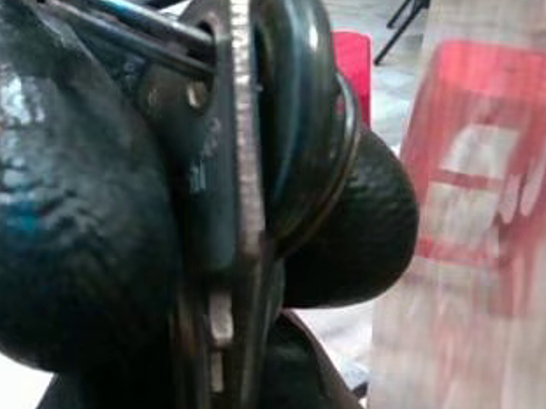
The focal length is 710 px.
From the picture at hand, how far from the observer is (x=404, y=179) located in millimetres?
79

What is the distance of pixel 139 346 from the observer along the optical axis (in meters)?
0.06

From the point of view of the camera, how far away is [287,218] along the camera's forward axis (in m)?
0.06

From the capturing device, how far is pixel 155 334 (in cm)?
5.7

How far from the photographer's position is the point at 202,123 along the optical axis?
62 mm

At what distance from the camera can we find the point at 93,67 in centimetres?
6.3

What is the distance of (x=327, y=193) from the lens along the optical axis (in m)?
0.06

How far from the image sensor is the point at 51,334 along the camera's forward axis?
5.4 cm

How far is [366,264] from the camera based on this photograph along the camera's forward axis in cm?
7.5
